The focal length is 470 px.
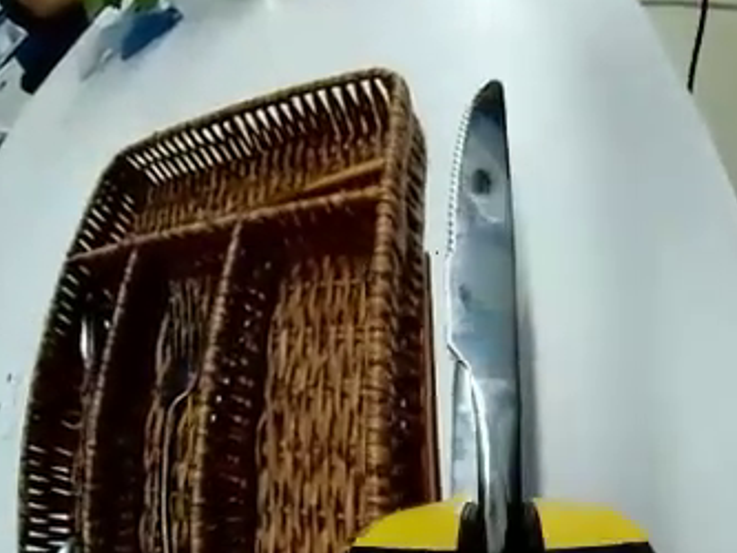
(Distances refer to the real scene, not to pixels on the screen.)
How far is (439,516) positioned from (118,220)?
347 mm

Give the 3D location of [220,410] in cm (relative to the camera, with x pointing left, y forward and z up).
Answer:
(7.1, 20.2, -5.9)

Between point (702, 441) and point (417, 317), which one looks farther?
point (417, 317)

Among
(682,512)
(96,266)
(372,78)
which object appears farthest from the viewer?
(96,266)

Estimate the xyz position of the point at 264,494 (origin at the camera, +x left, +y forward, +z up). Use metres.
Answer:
(0.055, 0.206, -0.102)

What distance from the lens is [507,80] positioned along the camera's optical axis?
297 mm

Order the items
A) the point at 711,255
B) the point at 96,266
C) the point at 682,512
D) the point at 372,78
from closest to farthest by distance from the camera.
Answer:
the point at 682,512
the point at 711,255
the point at 372,78
the point at 96,266

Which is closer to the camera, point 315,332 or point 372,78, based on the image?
point 315,332

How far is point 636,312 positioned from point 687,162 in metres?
0.107

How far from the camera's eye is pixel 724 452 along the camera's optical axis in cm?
14.4

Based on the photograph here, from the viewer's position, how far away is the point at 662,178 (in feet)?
0.720

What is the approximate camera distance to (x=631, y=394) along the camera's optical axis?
17.3 centimetres

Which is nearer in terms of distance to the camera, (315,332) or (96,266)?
(315,332)

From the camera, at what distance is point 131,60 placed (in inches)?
24.29

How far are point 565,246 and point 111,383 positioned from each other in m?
0.258

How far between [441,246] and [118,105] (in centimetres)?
52.2

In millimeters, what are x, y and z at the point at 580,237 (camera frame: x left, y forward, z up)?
(-106, 219, 21)

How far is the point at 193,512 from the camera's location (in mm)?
170

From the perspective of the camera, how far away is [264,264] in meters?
0.254

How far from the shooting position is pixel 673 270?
19.3 centimetres

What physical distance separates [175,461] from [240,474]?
0.056 m

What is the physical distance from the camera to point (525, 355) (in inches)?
7.89

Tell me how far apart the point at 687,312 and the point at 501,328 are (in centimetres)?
12.2
